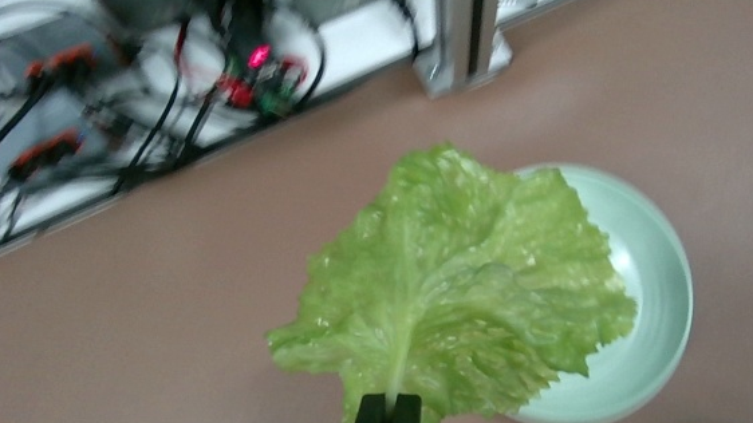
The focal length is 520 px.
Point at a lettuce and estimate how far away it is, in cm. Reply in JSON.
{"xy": [469, 285], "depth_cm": 16.9}
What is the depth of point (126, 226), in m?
0.45
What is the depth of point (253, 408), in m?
0.41
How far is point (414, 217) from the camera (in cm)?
17.9
